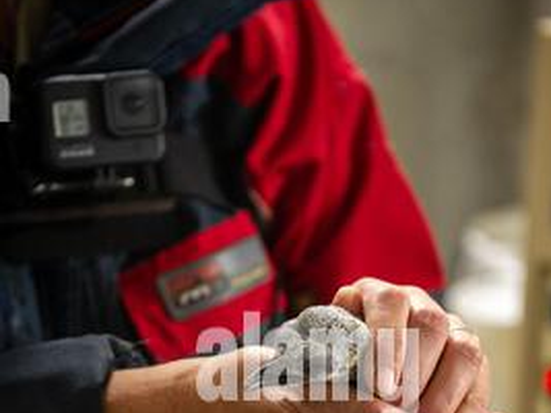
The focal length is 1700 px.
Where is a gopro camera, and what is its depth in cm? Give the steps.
Position in the image: (102, 120)
Edges: (40, 131), (166, 110)
Span in the image = √((166 - 40)² + (131 - 110)²) = 128 px
Actual span ≈ 7.0 cm
Distance = focal length × actual span / span in the image = 1700 × 7.0 / 128 = 93.0 cm
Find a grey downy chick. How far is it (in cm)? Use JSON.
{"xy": [322, 356], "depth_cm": 82.8}
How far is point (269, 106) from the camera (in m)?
1.09
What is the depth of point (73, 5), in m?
0.99
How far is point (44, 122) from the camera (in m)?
0.91
